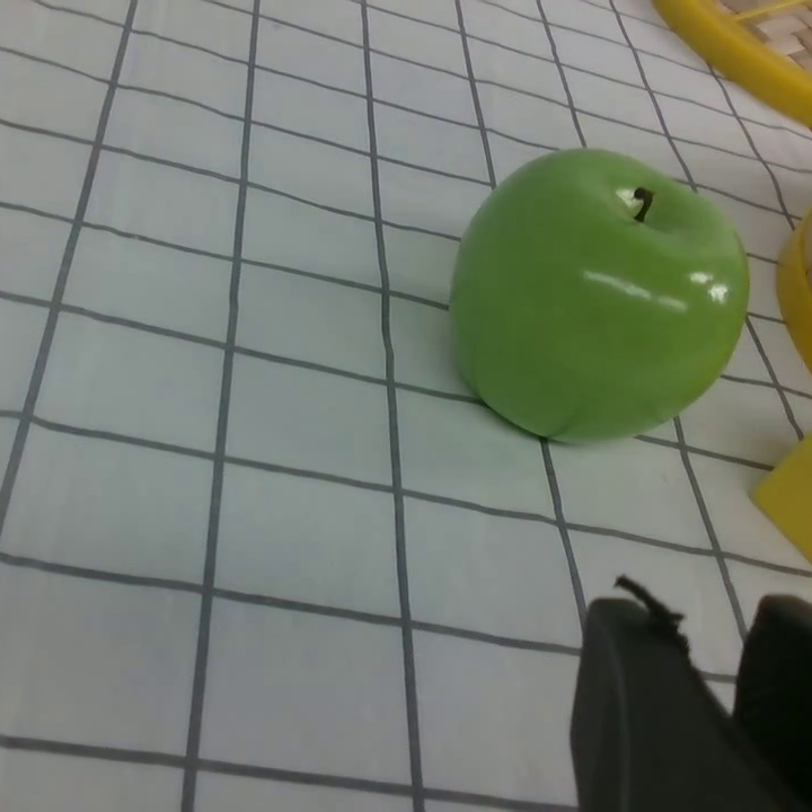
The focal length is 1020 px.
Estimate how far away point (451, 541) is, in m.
0.260
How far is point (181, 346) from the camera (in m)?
0.278
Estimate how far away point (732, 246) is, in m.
0.266
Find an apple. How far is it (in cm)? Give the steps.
Pixel: (598, 289)
Edge pixels: (465, 232), (721, 370)
Apparent span = sqrt((721 - 465)^2 + (370 - 232)^2) = 291 px
Actual span ≈ 7.7 cm
Distance = focal length * actual span / apparent span = 1020 * 7.7 / 291 = 27.0 cm
